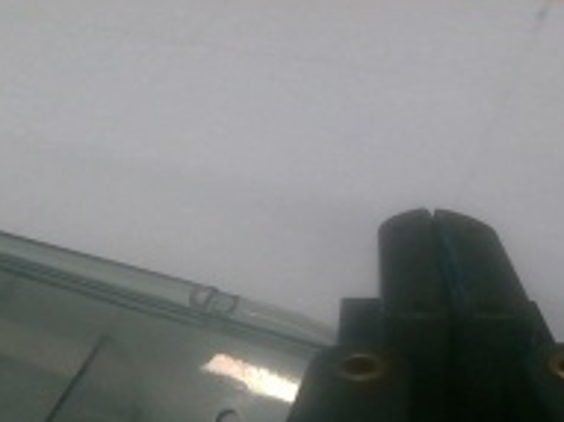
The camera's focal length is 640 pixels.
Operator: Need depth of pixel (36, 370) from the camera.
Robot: The depth is 16.4 centimetres.
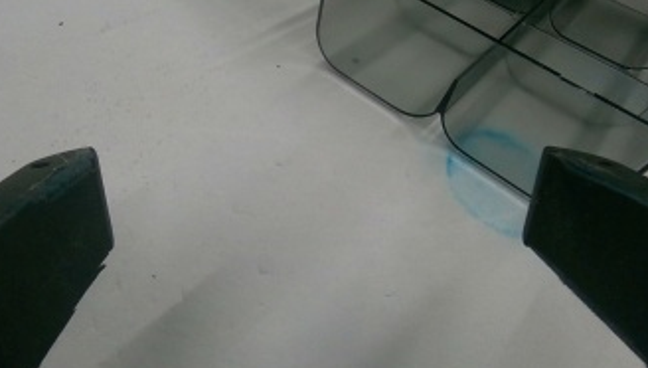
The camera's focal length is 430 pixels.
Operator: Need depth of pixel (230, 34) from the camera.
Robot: The depth is 18.6 centimetres.
